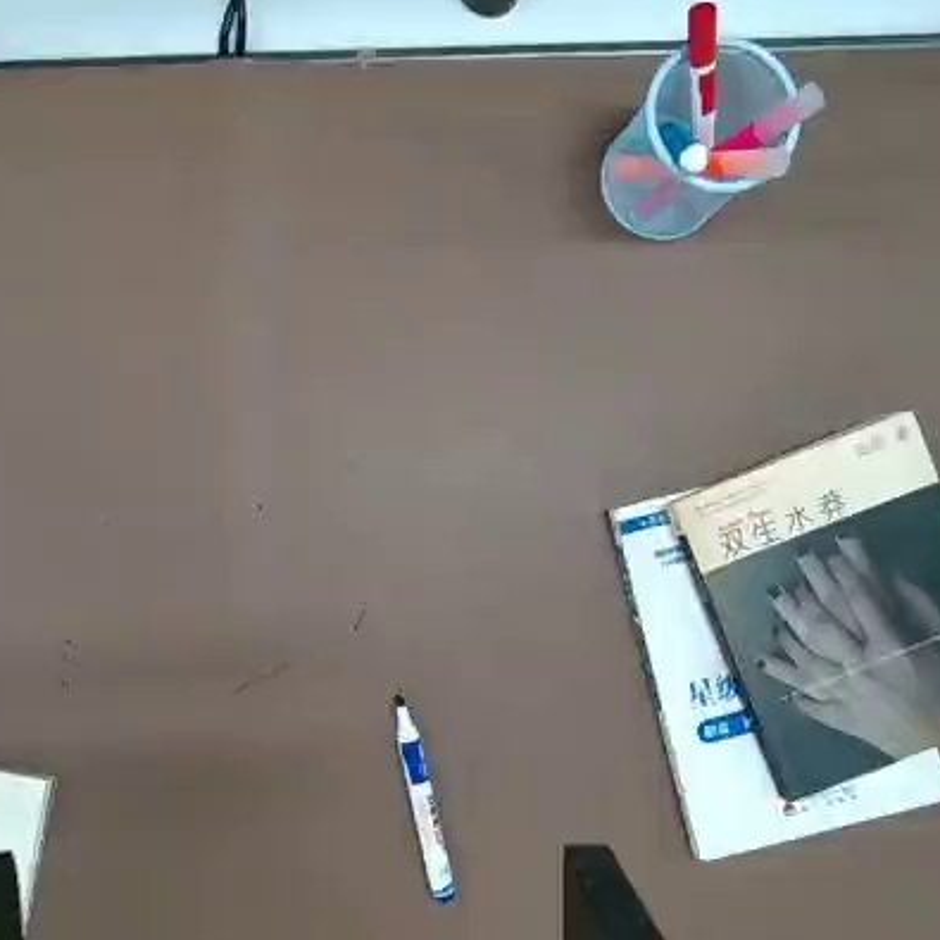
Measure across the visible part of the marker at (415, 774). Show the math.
Physical span ~ 14.0 cm
Edge pixels: (397, 695), (446, 904)
Span in pixels = sqrt((446 - 397)**2 + (904 - 695)**2) = 215 px
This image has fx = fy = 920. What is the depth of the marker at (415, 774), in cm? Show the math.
Distance = focal length * physical span / span in pixels = 920 * 14.0 / 215 = 59.9 cm
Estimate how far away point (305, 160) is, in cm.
62.0
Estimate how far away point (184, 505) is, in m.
0.613
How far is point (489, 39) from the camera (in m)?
0.622
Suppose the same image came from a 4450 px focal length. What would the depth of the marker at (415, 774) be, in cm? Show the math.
Distance = focal length * physical span / span in pixels = 4450 * 14.0 / 215 = 289.8 cm
